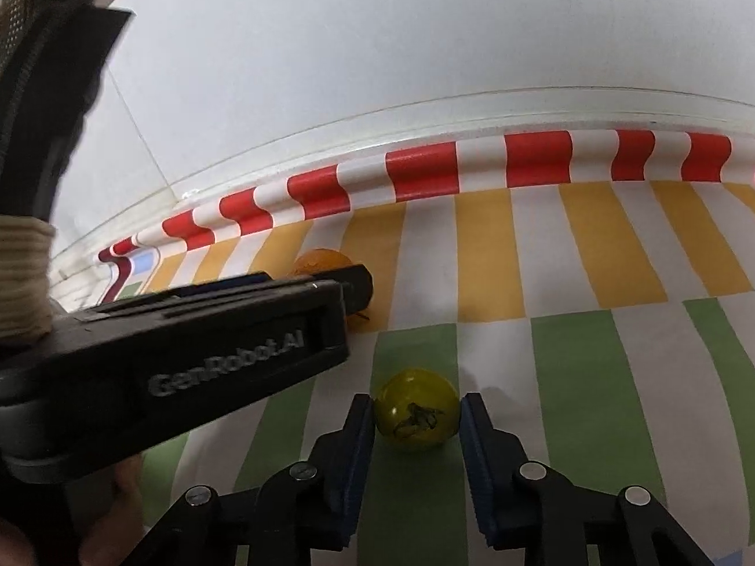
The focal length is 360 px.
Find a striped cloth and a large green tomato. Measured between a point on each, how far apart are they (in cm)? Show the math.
Striped cloth: at (679, 339), depth: about 12.4 cm
Large green tomato: at (416, 409), depth: about 10.8 cm
Difference in the image plane: about 11.6 cm
Depth difference = 12.4 - 10.8 = 1.6 cm
Total distance = sqrt(difference in the image plane^2 + depth difference^2) = sqrt(11.6^2 + 1.6^2) = 11.7 cm
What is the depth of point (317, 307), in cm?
7.9
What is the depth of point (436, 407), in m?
0.11
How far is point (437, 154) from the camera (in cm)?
20.5
